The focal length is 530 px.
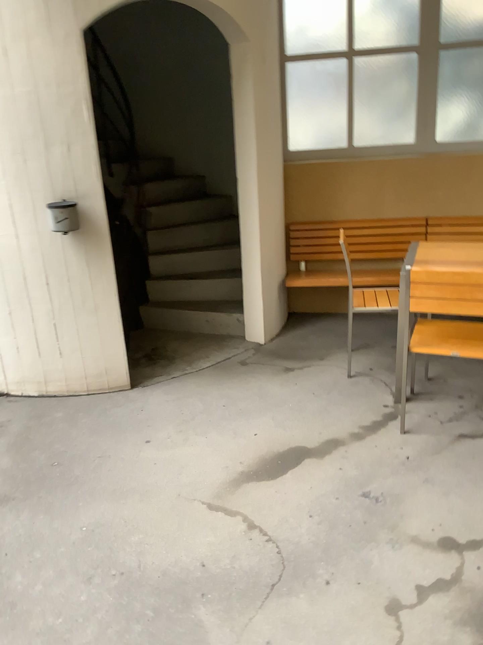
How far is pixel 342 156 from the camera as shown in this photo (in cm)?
421

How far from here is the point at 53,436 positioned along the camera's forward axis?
2.79 metres

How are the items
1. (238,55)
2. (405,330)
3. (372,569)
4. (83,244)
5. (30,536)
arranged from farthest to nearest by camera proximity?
(238,55)
(83,244)
(405,330)
(30,536)
(372,569)

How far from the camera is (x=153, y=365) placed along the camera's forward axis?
12.0 ft

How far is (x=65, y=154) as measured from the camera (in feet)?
9.32

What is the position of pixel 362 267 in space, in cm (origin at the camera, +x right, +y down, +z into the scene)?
(97, -38, 423)

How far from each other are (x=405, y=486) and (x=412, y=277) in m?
0.93

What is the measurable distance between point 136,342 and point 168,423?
134 centimetres

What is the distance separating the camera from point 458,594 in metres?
1.69

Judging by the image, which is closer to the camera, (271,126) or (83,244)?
(83,244)

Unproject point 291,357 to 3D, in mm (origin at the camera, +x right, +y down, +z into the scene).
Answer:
(347, 285, 3602)

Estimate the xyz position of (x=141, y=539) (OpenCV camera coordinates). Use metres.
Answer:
(-0.37, 0.84, 2.01)

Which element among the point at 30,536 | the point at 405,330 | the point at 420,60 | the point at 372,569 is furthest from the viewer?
the point at 420,60

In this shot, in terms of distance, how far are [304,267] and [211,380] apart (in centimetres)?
144

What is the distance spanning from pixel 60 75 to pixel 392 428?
245 cm

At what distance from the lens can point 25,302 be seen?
3084 millimetres

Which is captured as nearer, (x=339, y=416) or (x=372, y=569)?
(x=372, y=569)

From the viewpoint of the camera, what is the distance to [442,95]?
402cm

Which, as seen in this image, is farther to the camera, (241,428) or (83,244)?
(83,244)

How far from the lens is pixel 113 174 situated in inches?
166

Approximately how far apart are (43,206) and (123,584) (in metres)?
1.97

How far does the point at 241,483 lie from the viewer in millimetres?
2309

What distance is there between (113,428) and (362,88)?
10.3ft
